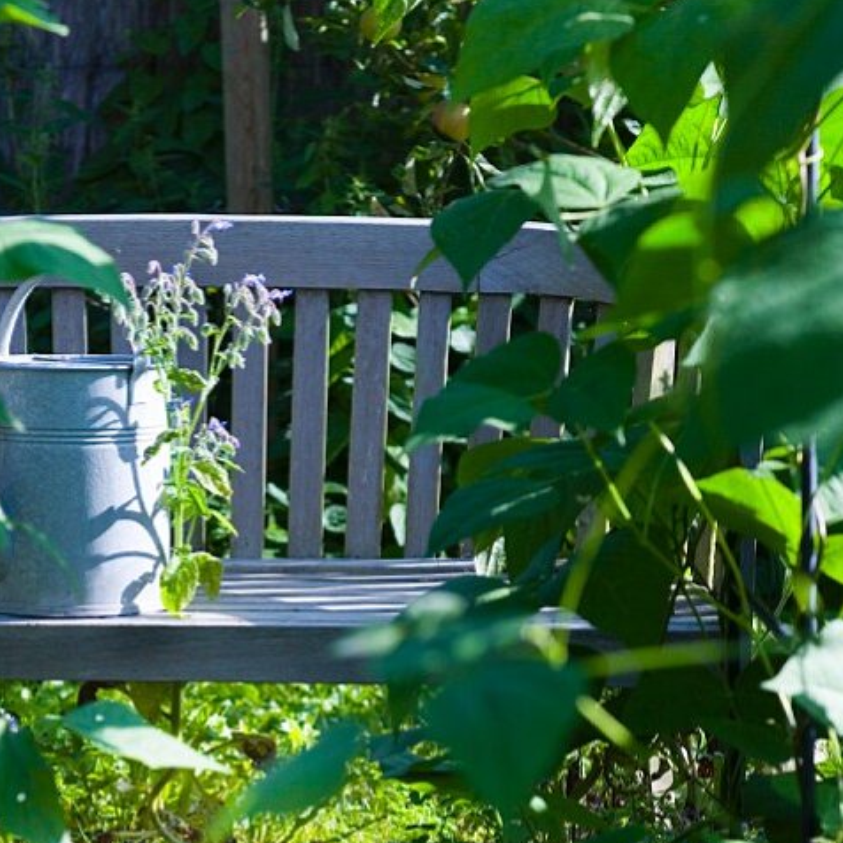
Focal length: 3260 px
What would the bench slat seen at (309, 420) measure tip to tip? Reply in plain English.
Answer: Along its longest axis, the bench slat seen at (309, 420) measures 0.34 meters.
How wide do my fingers need to spread to hold the bench slat seen at (309, 420)? Reply in plain English.
Answer: The span of the bench slat seen at (309, 420) from edge to edge is 0.04 meters.
Could you estimate how far the bench slat seen at (309, 420) is from the camera? Reply in plain English.
Answer: The camera is separated from the bench slat seen at (309, 420) by 4.12 meters.
Compute the depth of the wooden bench in camera coordinates. Reply in plain English.
Answer: The camera's distance to the wooden bench comes out to 3.87 meters.
